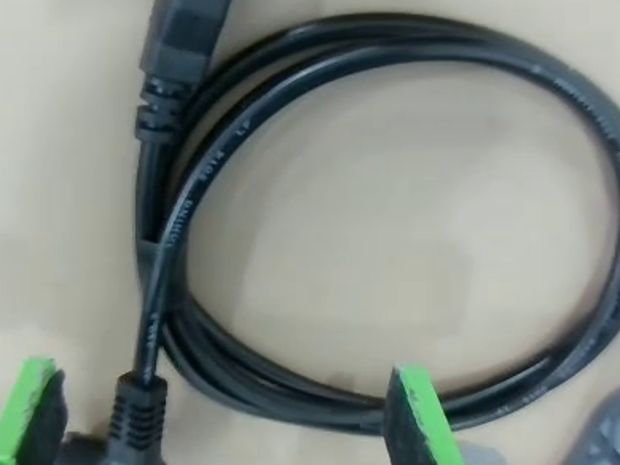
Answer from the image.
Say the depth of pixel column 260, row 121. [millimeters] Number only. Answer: 147
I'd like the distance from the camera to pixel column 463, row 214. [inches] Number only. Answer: 6.9
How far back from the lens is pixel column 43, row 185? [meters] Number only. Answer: 0.152
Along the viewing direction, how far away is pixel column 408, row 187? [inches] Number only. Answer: 6.7
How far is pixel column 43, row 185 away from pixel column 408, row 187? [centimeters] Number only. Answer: 10.6
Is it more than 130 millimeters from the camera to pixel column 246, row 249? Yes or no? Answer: Yes.
